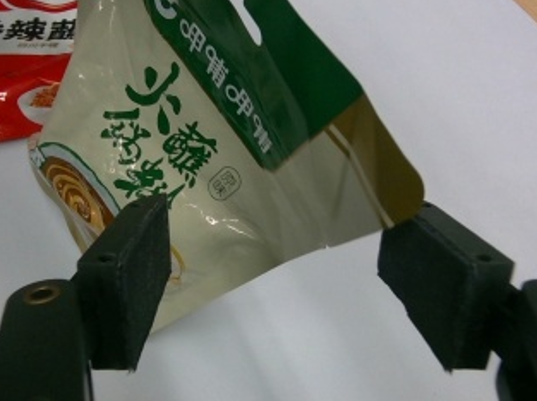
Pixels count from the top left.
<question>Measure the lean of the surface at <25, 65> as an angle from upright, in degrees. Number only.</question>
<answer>70</answer>
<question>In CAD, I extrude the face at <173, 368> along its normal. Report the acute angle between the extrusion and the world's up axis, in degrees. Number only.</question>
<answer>0</answer>
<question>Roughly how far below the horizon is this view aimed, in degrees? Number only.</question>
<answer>65</answer>
